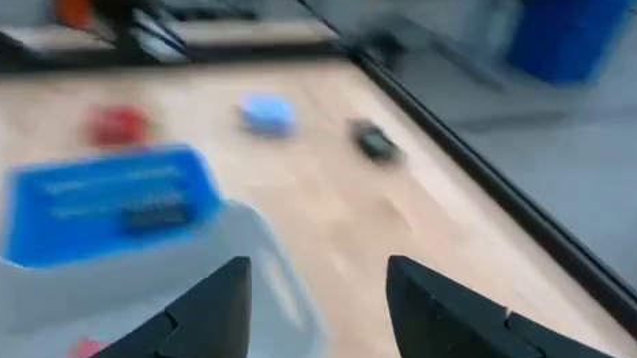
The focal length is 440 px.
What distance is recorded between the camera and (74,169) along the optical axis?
34.4 centimetres

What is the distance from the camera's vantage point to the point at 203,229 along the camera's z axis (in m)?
0.301

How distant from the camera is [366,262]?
0.378 m

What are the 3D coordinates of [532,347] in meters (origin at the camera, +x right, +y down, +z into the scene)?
(0.030, 0.024, 0.063)

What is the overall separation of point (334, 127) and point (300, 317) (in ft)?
1.101

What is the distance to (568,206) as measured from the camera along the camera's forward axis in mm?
1955

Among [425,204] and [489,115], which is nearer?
[425,204]

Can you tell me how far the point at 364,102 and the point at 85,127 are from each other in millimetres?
362

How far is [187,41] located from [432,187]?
0.449 m

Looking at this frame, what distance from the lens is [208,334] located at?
0.064 m

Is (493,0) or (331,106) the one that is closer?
(331,106)

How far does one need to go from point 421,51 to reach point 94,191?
3184 millimetres

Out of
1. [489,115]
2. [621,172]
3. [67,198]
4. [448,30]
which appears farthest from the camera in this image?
[448,30]

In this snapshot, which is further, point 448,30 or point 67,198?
point 448,30

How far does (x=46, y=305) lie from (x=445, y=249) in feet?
1.062

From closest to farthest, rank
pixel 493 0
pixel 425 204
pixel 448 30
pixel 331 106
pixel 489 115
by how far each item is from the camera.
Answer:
1. pixel 425 204
2. pixel 331 106
3. pixel 489 115
4. pixel 493 0
5. pixel 448 30

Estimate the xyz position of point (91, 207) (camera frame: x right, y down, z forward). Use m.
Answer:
(-0.198, 0.025, 0.364)

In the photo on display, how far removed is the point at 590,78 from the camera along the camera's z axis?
10.427ft

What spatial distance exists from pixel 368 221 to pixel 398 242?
0.118 feet

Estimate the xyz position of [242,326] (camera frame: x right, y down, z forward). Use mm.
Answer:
(-16, 30, 88)

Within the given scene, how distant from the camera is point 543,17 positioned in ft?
9.726

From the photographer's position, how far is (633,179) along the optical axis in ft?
7.266

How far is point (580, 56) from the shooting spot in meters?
2.996
